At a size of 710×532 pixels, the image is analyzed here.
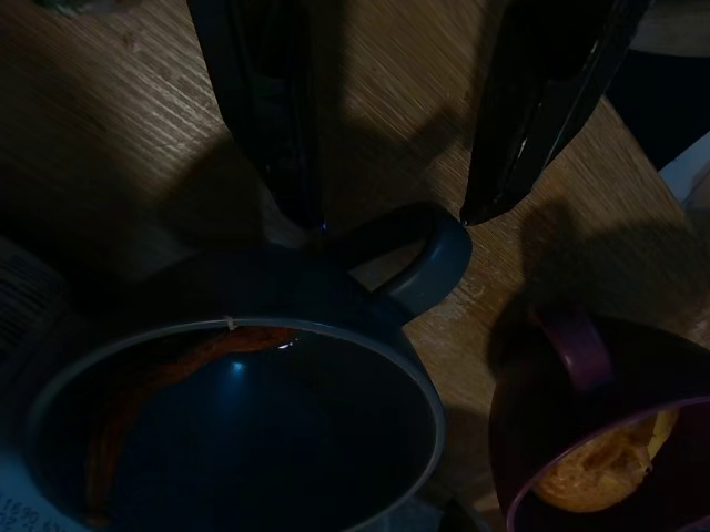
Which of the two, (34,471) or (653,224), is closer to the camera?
(34,471)

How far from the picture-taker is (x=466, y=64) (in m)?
0.12

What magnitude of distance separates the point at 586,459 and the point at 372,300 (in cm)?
10.7

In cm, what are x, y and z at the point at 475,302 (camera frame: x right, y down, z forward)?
(4.9, 1.2, 17.9)

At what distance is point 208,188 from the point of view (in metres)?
0.14

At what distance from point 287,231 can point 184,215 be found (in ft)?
0.11

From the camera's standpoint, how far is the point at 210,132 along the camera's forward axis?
0.411ft

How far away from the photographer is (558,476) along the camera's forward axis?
158 mm

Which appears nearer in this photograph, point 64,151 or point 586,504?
point 64,151

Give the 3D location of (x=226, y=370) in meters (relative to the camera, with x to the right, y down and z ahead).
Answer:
(-0.045, 0.034, 0.152)

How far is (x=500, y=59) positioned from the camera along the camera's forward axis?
0.259 feet

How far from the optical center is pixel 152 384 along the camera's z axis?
0.13m

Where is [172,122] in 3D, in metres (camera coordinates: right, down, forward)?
(-0.052, -0.043, 0.122)

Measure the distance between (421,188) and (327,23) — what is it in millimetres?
55

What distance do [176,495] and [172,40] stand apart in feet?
0.42

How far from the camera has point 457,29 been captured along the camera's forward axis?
11.6 cm

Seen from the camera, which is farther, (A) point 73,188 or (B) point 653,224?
(B) point 653,224

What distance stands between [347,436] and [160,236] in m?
0.09

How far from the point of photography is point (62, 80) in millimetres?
113

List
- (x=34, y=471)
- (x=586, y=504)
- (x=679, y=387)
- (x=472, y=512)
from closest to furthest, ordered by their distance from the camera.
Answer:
(x=34, y=471) < (x=679, y=387) < (x=586, y=504) < (x=472, y=512)

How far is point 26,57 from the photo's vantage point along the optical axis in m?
0.11

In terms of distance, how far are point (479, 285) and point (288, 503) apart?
4.13 inches

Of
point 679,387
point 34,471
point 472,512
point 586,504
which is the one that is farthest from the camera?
point 472,512
